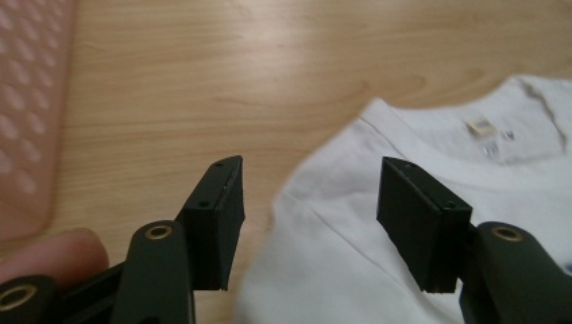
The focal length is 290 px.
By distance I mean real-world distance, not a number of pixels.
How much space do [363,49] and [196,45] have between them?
11.8 cm

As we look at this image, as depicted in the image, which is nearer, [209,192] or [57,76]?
[209,192]

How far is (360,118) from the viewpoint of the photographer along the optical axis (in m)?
0.175

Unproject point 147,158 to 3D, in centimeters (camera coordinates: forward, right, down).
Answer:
(15.0, -7.1, -0.2)

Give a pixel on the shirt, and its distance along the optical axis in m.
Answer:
(472,176), 0.159 m

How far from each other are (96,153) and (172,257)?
119mm

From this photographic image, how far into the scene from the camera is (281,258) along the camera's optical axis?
129mm

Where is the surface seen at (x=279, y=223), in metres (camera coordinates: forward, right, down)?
(0.137, -0.003, 0.029)

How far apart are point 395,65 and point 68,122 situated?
0.206 meters

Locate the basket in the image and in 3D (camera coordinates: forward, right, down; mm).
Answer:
(26, 101), at (129, -115, -27)

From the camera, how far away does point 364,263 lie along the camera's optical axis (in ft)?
0.426

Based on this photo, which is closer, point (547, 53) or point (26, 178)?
point (26, 178)

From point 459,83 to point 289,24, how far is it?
0.128 m

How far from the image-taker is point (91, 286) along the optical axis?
2.40 inches

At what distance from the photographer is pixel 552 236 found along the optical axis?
0.473 feet

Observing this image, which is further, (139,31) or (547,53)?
(547,53)

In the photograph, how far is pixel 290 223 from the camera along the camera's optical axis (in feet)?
0.452

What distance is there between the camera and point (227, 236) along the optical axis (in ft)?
0.260

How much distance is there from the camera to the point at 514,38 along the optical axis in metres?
0.234
